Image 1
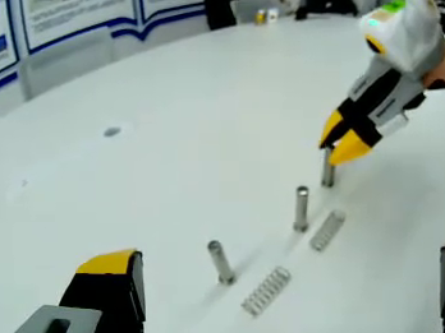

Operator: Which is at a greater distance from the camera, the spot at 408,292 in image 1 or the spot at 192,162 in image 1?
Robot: spot at 192,162 in image 1
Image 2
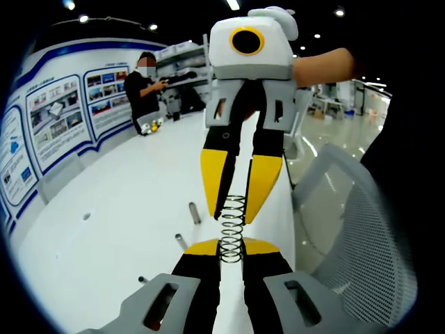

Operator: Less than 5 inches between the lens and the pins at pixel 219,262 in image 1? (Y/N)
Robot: N
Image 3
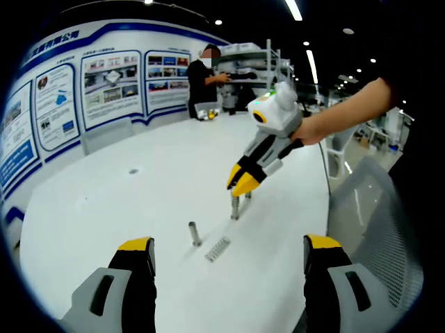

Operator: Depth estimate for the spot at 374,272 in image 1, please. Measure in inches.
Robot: 8.6
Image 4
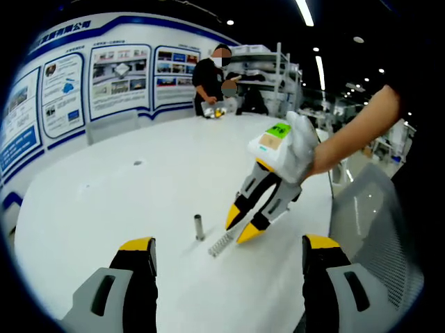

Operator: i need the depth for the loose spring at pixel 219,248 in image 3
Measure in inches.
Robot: 9.1
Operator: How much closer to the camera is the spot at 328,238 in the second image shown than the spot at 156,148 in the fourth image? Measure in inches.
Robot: 15.5
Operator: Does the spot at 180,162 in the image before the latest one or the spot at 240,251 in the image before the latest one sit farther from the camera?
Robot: spot at 180,162 in the image before the latest one
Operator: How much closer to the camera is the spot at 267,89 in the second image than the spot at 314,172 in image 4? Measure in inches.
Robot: 3.0
